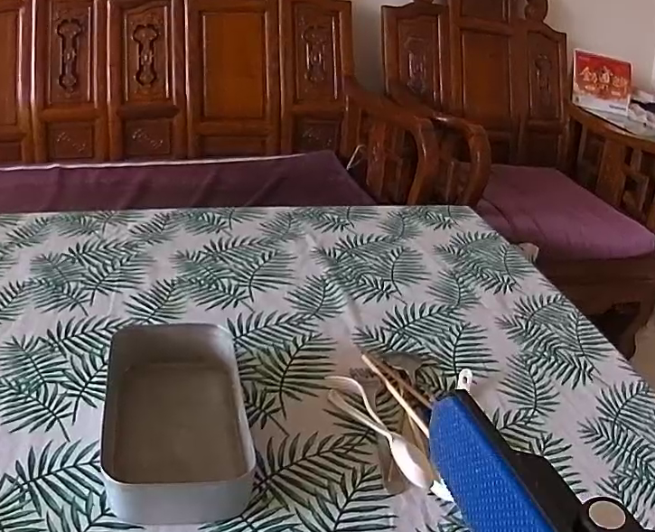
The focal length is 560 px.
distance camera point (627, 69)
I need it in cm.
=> Roughly 175.0 centimeters from the viewpoint.
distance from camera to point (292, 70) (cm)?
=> That's 150.7 centimeters.
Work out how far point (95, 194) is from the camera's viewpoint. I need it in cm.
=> The camera is 120.4 centimeters from point (95, 194).
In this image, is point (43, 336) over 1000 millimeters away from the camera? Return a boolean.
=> false
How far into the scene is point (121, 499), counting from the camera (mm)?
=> It's 371 millimeters away.
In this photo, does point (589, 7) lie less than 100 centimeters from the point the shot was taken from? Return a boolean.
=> false
